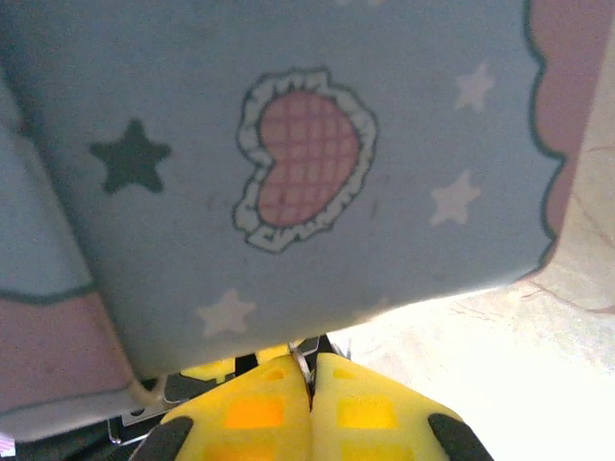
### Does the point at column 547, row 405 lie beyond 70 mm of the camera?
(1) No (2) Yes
2

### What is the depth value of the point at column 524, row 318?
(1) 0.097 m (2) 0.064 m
1

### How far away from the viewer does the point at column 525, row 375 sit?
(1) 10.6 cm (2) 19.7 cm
1

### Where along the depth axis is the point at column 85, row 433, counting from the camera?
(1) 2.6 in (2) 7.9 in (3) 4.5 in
2

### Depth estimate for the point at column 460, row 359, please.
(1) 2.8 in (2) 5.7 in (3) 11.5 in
2

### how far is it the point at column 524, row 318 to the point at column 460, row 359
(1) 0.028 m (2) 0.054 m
2

